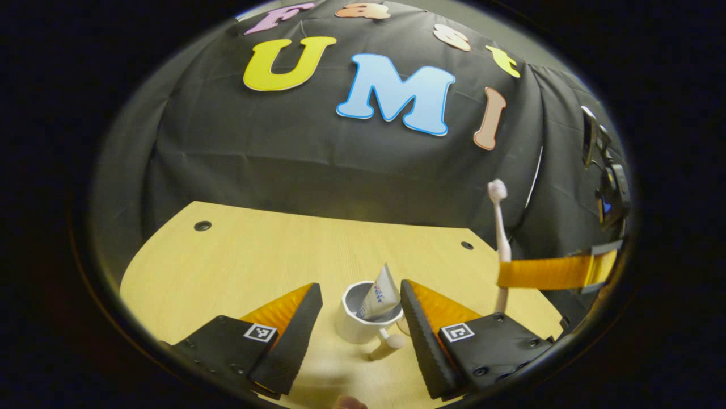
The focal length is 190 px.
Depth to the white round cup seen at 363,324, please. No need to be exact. Roughly 0.18 m
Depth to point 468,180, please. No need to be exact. Roughly 0.64 m
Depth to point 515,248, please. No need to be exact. Roughly 0.63 m
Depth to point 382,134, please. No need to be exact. Roughly 0.53 m
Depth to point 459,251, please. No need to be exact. Roughly 0.57 m
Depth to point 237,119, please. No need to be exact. Roughly 0.41 m
